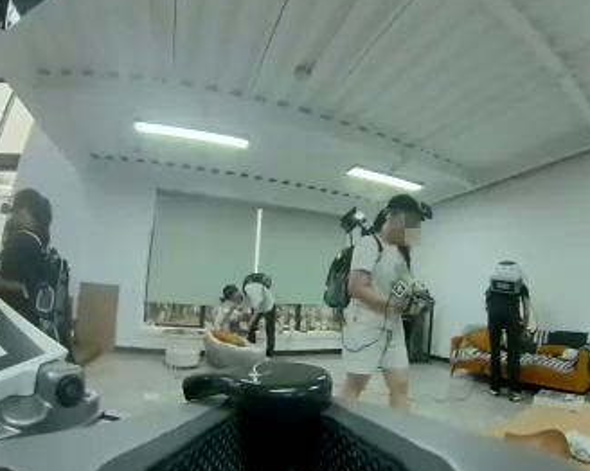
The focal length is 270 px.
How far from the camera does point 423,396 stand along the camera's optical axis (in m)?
2.351

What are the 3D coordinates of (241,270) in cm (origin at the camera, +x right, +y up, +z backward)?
(-83.5, -54.8, -417.8)

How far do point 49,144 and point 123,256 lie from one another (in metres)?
1.812

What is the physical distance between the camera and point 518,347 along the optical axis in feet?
7.033

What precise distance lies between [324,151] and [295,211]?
1396mm

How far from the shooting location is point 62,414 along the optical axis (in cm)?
9.2

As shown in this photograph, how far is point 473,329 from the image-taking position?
3016 millimetres

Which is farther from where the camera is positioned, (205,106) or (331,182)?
(331,182)

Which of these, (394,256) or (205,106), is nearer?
(394,256)

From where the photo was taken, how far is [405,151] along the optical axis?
3.160 meters

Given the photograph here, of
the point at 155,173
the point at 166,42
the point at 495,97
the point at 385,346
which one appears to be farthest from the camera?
the point at 155,173

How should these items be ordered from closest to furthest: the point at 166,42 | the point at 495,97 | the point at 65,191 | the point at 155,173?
the point at 166,42 → the point at 495,97 → the point at 65,191 → the point at 155,173

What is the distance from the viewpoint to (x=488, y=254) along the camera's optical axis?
3.377 m

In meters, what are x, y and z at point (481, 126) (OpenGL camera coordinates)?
(1.996, 1.204, -2.562)

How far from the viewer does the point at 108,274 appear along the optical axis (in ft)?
11.161

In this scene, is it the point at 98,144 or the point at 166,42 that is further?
the point at 98,144

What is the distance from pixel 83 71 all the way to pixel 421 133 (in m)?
3.471

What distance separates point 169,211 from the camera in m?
3.938

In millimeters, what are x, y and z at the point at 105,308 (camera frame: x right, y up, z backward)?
(-2661, -977, -3208)

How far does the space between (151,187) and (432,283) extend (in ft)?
15.292

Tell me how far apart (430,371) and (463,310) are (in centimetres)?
103.0

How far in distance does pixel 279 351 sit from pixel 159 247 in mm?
2410

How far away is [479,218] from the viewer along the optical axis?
3.598 m
